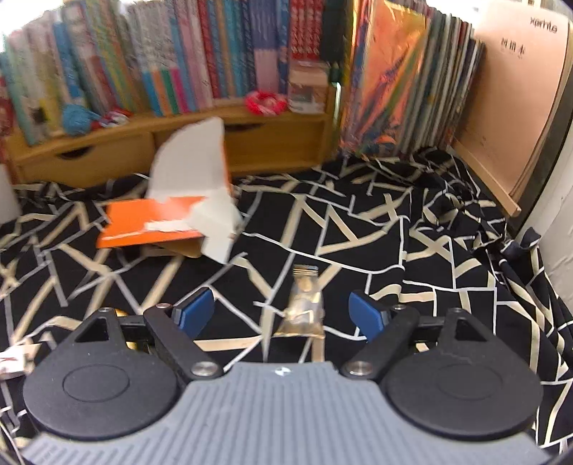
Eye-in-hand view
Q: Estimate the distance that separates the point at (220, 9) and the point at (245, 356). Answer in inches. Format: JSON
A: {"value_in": 14.7}
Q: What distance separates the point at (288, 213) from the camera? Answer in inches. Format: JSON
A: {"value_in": 11.3}
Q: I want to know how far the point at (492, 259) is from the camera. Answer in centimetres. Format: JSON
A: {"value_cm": 24.9}
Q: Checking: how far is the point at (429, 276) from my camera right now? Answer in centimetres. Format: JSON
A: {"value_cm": 23.2}
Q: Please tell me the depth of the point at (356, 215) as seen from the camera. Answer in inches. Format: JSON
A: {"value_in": 11.6}
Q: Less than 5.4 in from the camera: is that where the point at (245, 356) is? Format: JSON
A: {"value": false}
